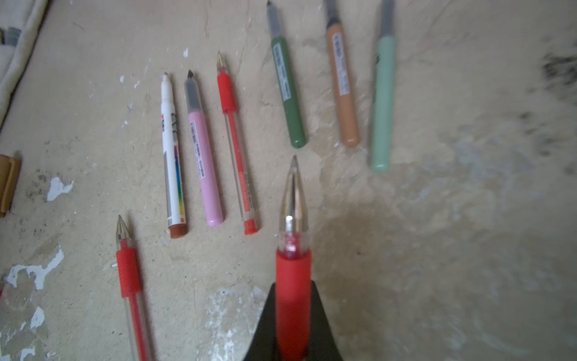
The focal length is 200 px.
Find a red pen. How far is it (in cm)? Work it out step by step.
Location: (223, 78)
Endpoints: (219, 52), (252, 234)
Apparent span = √((252 − 219)² + (234 − 52)²) = 185 px
True span ≈ 13.7 cm
Distance from the camera = focal length × true span ÷ apparent span = 200 × 13.7 ÷ 185 = 14.8 cm
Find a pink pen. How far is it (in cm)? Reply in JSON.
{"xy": [201, 143], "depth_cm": 14.2}
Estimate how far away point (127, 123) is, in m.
0.179
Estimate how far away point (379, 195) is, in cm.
11.9
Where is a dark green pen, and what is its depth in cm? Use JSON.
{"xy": [279, 45], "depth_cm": 14.4}
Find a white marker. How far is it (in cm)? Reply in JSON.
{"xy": [175, 199], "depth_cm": 13.9}
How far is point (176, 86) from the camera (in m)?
0.174
